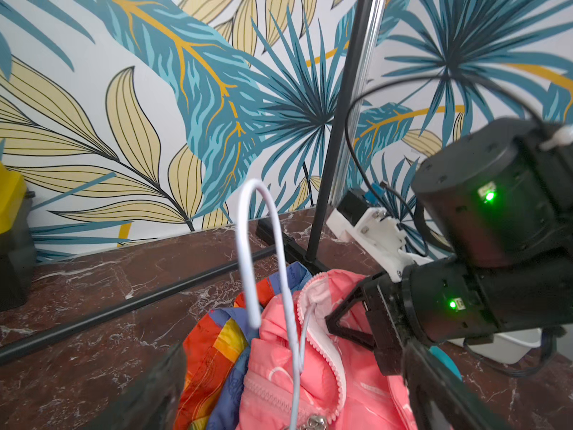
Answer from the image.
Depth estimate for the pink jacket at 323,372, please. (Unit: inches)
Along the camera's viewing axis, the pink jacket at 323,372 is 7.5 inches out.
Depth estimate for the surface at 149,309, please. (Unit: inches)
Along the camera's viewing axis, the surface at 149,309 is 16.5 inches out.
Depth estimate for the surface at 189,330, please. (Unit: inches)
Along the camera's viewing axis, the surface at 189,330 is 15.6 inches out.
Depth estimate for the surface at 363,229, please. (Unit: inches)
Along the camera's viewing axis, the surface at 363,229 is 9.1 inches out.
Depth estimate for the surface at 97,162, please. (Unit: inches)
Along the camera's viewing axis, the surface at 97,162 is 19.7 inches out.
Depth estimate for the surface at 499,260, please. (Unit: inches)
Along the camera's viewing axis, the surface at 499,260 is 5.5 inches out.
